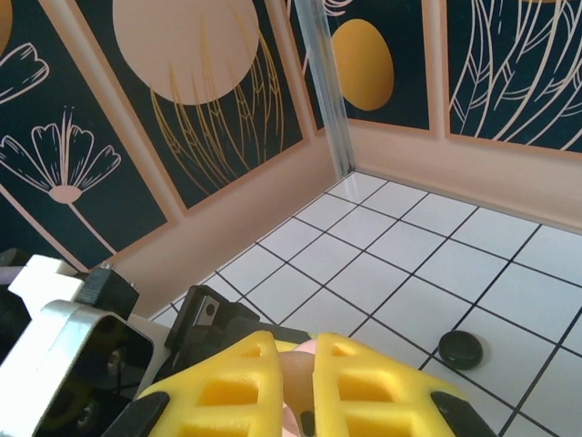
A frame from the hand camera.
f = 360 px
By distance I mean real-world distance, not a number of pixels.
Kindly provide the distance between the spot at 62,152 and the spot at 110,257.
I'd say 19.4 cm.
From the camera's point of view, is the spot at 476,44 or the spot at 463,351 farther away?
The spot at 476,44, I'd say.
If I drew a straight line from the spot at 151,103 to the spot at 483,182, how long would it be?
About 60.0 cm apart.
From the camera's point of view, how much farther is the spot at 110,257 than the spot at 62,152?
About 9.2 cm.
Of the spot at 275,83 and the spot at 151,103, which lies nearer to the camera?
The spot at 151,103 is nearer.
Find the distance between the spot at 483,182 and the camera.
Maybe 64.7 cm.
